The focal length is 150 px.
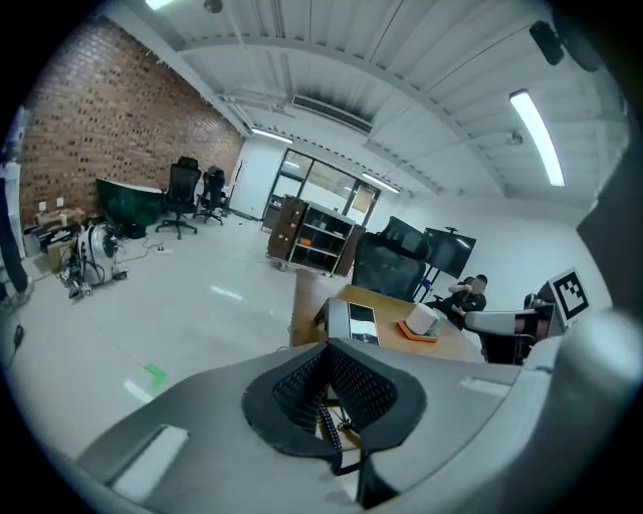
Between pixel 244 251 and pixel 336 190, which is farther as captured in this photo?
pixel 336 190

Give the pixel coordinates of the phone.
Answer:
[361,322]

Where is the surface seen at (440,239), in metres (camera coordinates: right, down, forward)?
(2.088, -0.348, 2.317)

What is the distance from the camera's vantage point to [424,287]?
254.8cm

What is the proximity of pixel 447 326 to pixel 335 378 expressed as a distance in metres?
0.910

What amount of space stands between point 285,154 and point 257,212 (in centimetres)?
186.2

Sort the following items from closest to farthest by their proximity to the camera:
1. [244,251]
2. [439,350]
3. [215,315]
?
[439,350] < [215,315] < [244,251]

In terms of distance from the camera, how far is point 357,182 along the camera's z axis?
409.6cm

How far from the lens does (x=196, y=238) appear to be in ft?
5.880

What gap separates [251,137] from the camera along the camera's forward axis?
340.1 cm

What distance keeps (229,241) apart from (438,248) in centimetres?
354.3

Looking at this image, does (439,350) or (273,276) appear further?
(273,276)

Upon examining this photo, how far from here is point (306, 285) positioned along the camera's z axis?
519 millimetres

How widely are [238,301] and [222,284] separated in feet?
0.891

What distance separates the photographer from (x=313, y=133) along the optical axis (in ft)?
9.685

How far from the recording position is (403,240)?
0.759m

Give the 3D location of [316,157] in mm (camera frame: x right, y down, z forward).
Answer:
(-196, -2867, 3791)

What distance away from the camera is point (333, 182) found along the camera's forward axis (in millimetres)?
4097
